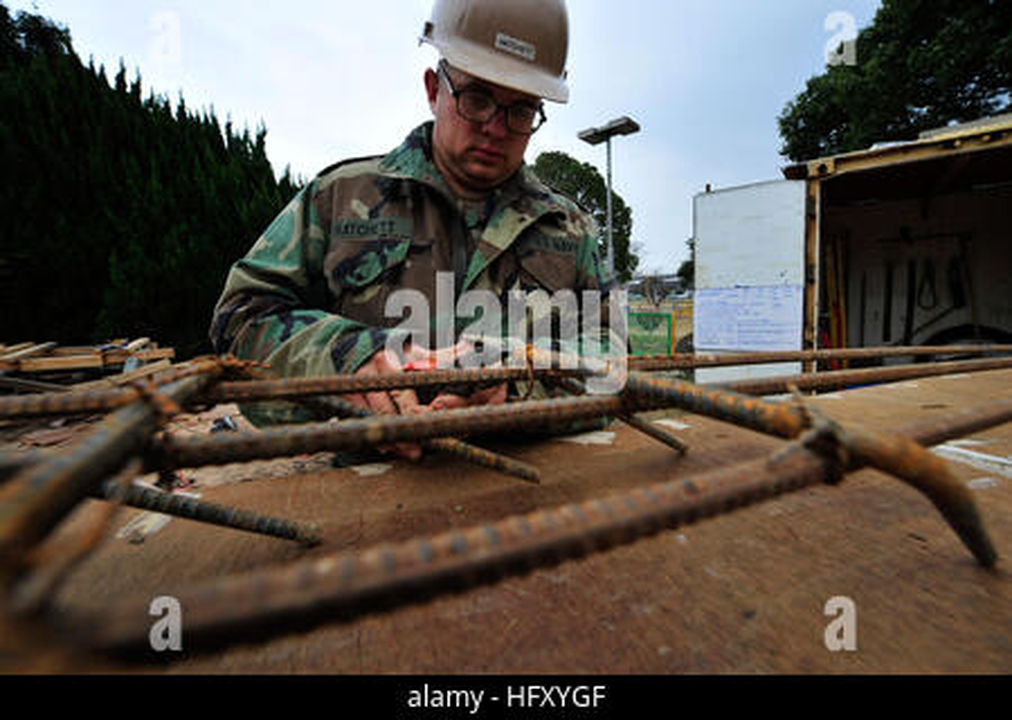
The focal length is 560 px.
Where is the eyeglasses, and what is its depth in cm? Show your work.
Position in the image: (491, 109)
Edges: (439, 73), (543, 124)
Span in the image = sqrt((543 - 439)^2 + (124 - 73)^2) = 116 px
Physical span ≈ 14.1 cm
Distance from the camera = focal length * physical span / span in the image = 560 * 14.1 / 116 = 68.1 cm
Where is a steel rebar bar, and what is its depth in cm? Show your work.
Position in the image: (630, 419)
Edges: (556, 381), (687, 451)
Span in the image = sqrt((687 - 556)^2 + (451 - 381)^2) = 149 px
Physical span ≈ 13.0 cm
Distance from the camera = focal length * physical span / span in the image = 560 * 13.0 / 149 = 48.9 cm
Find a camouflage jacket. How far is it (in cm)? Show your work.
Position in the image: (387, 255)
Edges: (217, 309), (576, 205)
Span in the image = sqrt((576 - 217)^2 + (309 - 205)^2) = 374 px
Physical span ≈ 47.6 cm
Distance from the camera = focal length * physical span / span in the image = 560 * 47.6 / 374 = 71.3 cm
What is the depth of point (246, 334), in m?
0.626
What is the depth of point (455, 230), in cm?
75.5
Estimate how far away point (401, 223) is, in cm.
71.6
